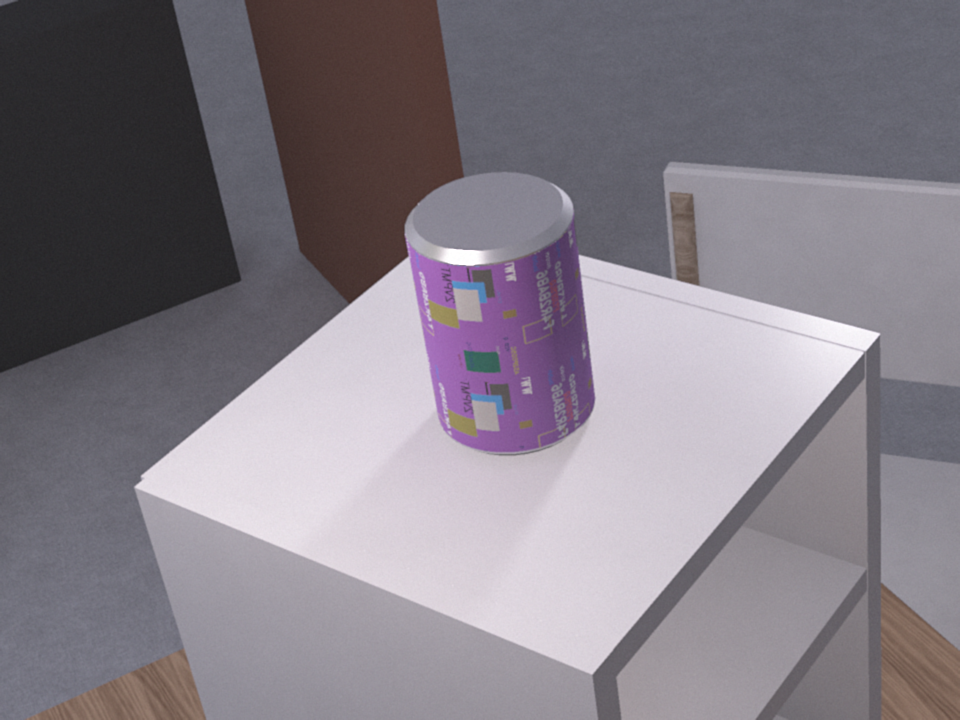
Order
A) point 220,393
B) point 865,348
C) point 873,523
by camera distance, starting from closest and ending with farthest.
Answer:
point 865,348, point 873,523, point 220,393

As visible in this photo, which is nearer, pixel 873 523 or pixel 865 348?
pixel 865 348

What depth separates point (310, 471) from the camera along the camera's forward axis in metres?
0.827

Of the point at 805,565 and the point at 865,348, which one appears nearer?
the point at 865,348

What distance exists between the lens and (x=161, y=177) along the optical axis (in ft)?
11.263

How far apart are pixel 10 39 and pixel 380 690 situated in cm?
259.5

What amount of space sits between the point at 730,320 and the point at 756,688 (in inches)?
7.03

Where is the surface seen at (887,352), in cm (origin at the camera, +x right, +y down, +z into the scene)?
(47.7, -0.9, 210.5)

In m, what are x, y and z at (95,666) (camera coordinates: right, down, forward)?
(-0.590, 0.470, 2.762)

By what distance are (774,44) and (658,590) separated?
3.598 metres

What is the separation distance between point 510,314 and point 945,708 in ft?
2.564

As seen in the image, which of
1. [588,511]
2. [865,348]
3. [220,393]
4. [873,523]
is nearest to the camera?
[588,511]

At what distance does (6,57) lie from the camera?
10.430 feet

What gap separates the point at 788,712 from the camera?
1027 millimetres

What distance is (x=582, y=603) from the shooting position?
0.732m

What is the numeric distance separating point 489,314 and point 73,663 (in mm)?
2158

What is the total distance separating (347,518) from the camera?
2.612 feet

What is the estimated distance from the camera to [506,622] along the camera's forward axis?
72.8 cm

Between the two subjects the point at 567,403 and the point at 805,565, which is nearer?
the point at 567,403

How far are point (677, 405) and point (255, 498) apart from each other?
19.8 centimetres

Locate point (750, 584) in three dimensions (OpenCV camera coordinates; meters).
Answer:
(0.139, 0.116, 0.927)

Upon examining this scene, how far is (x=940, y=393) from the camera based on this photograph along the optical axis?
9.969ft

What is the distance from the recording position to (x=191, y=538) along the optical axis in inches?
32.62
